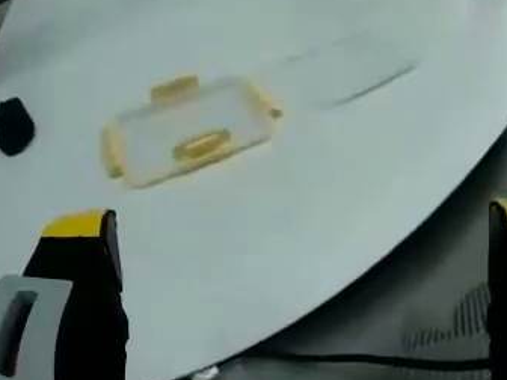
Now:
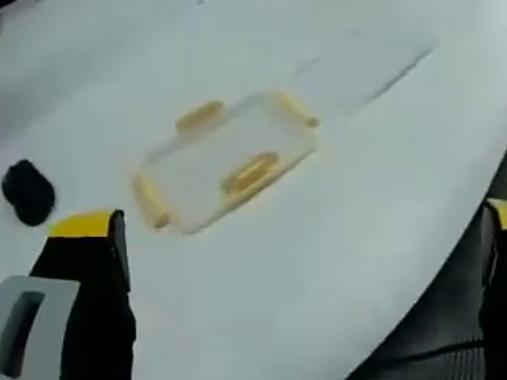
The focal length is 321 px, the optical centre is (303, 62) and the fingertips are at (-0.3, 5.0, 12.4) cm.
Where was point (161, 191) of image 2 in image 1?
[123, 148]
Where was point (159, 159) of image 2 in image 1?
[129, 120]
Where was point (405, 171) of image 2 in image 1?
[354, 174]
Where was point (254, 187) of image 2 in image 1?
[205, 159]
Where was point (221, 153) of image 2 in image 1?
[183, 123]
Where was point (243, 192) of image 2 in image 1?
[194, 161]
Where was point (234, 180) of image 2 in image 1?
[184, 148]
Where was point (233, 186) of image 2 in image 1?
[184, 153]
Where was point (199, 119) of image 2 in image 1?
[173, 90]
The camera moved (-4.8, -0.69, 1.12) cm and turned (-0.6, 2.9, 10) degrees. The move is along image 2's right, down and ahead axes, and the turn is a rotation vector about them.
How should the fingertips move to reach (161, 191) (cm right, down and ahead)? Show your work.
Same point in image 1: (123, 148)
Lens distortion: too large to triangulate
Depth ≈ 28.0 cm
Right of the camera ≈ -14.3 cm
Down from the camera ≈ 13.0 cm
Offset = (right, down, depth) − fingertips = (-14.3, 13.0, 28.0) − (-0.3, 5.0, 12.4) = (-14.0, 8.0, 15.6) cm
Would the fingertips close on that exact spot? no
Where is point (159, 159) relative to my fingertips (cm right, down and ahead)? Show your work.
Same point in image 1: (129, 120)
Lens distortion: too large to triangulate
Depth ≈ 31.3 cm
Right of the camera ≈ -15.8 cm
Down from the camera ≈ 10.5 cm
Offset = (right, down, depth) − fingertips = (-15.8, 10.5, 31.3) − (-0.3, 5.0, 12.4) = (-15.5, 5.5, 18.9) cm
Would the fingertips close on that exact spot? no
